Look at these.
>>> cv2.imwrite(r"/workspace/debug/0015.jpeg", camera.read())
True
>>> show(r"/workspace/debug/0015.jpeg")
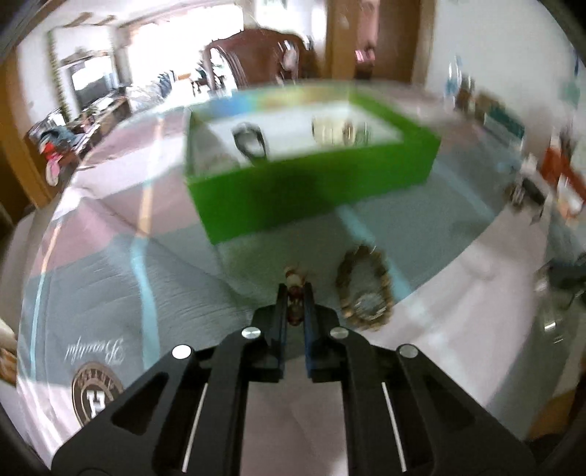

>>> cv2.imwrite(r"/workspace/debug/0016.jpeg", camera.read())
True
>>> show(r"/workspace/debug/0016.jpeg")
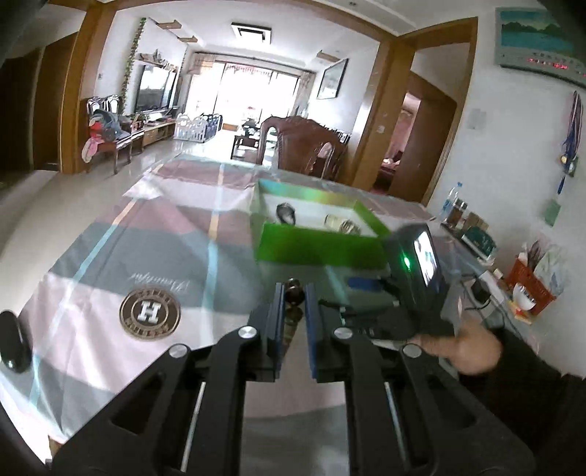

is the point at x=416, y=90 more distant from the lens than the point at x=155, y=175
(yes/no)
Yes
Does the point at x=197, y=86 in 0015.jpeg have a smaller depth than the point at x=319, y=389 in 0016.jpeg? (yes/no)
No
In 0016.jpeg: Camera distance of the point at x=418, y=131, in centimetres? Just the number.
292.1
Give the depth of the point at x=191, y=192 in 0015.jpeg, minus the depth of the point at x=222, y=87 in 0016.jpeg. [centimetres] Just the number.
-462.8
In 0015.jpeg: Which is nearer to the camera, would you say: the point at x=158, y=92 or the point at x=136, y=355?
point at x=136, y=355
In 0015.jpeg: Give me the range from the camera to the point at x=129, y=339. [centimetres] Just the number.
13.0
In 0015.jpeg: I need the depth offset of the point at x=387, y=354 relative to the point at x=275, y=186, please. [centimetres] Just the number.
-10.3
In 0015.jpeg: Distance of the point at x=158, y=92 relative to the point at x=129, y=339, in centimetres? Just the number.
487.4
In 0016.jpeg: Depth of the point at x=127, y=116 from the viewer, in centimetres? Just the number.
252.5
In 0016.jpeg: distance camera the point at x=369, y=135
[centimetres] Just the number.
222.5
